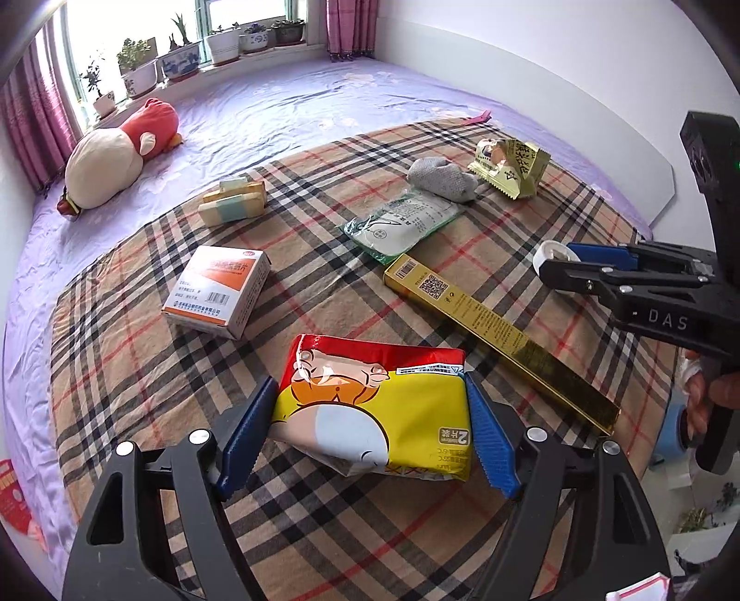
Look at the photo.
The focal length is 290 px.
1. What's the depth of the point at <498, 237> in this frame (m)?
Around 0.184 meters
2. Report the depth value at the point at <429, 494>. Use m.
Around 0.099 meters
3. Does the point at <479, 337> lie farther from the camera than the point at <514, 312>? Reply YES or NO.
NO
